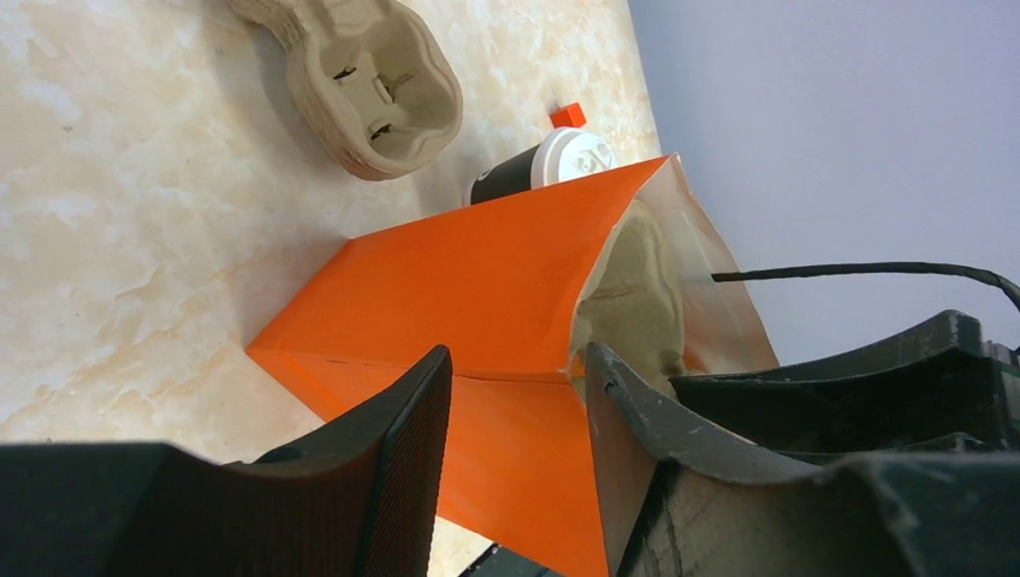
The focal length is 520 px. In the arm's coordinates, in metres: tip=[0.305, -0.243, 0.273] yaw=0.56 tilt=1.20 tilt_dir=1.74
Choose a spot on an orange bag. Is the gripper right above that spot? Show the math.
Orange bag: pixel (466, 279)
Where the gripper would land: (233, 366)
Gap right in the picture ≈ 0.030 m
Gap up in the picture ≈ 0.035 m
Picture right, in the arm's axes = (cos(yaw), sin(yaw)) = (cos(0.56), sin(0.56)) = (0.847, 0.531)
Picture up, in the arm's axes = (-sin(yaw), cos(yaw)) = (-0.531, 0.847)
Move = gap right · picture right + gap up · picture up = 0.030 · (0.847, 0.531) + 0.035 · (-0.531, 0.847) = (0.007, 0.046) m
Goal = tip + move = (0.305, -0.243) + (0.007, 0.046) = (0.312, -0.197) m
Length of the move = √(0.007² + 0.046²) = 0.047 m
Lined up (within 0.02 m)? 0.047 ≥ 0.02, so no
